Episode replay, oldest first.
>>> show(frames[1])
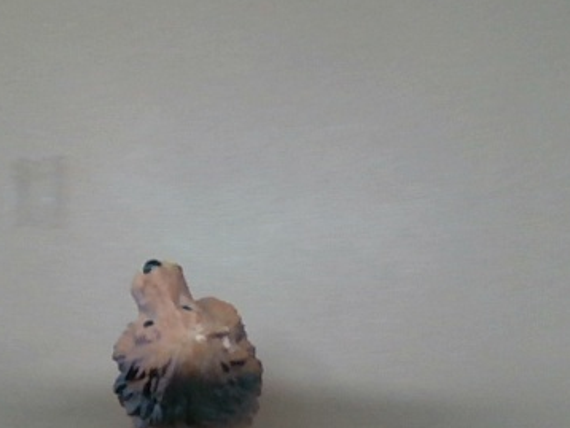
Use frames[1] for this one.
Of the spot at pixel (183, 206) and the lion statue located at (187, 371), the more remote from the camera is the spot at pixel (183, 206).
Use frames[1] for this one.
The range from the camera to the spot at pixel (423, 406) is 23.5 cm.
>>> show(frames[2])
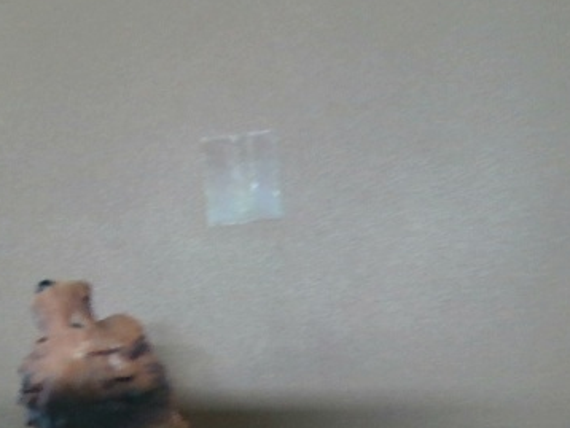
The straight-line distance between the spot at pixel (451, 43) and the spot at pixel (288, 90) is 5.4 cm.
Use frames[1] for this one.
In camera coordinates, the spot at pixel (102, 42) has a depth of 25.1 cm.
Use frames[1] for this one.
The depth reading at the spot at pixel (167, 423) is 11.8 cm.
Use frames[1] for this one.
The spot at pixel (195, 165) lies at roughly 24.5 cm from the camera.
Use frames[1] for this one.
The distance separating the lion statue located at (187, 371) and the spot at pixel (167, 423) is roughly 1.2 cm.
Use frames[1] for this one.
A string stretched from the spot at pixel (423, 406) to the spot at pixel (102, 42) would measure 19.1 cm.
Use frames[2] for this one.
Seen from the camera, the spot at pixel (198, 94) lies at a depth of 20.6 cm.
